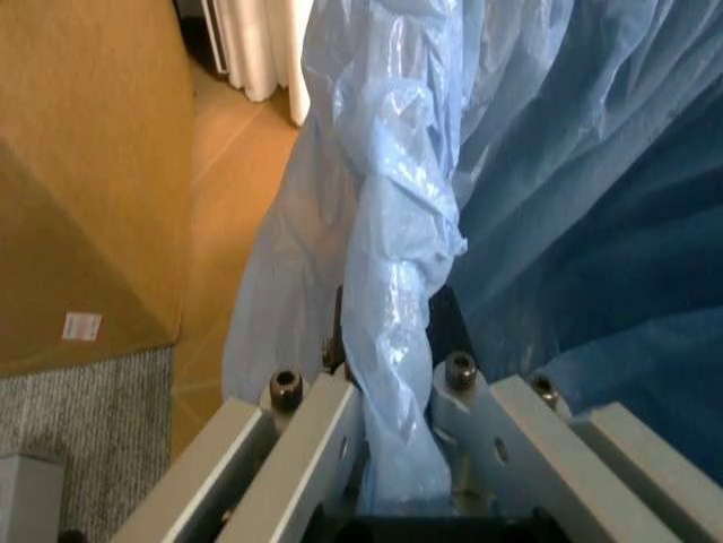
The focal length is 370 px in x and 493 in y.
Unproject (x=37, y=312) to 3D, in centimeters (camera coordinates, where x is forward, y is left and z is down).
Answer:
(34.1, 30.2, 2.8)

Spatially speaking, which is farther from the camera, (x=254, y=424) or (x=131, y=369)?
(x=131, y=369)

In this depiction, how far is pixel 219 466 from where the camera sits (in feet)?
0.238

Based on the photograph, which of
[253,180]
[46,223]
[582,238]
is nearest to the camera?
[582,238]

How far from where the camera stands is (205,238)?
501 mm

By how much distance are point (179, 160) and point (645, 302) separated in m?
0.499

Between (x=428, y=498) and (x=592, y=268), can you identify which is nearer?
(x=428, y=498)

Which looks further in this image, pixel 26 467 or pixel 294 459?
pixel 26 467

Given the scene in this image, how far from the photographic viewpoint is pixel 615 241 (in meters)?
0.213

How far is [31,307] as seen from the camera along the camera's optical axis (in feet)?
1.095

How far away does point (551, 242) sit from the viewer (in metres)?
0.223

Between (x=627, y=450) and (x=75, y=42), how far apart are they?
1.229 feet

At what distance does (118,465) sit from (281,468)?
0.428 metres

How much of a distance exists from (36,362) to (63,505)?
0.122 metres

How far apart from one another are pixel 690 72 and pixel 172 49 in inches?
20.96

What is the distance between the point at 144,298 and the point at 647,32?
16.04 inches

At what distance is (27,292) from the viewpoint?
0.319 m

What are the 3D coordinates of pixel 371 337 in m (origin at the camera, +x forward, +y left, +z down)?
(0.088, -0.003, 0.012)

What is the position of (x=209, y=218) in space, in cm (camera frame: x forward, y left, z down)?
(51.2, 21.0, -5.7)

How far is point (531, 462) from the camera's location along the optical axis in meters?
0.072

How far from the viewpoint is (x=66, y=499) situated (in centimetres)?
38.0

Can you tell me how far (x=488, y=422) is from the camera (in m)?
0.084

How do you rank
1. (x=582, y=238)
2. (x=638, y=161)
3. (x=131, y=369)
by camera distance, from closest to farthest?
1. (x=638, y=161)
2. (x=582, y=238)
3. (x=131, y=369)
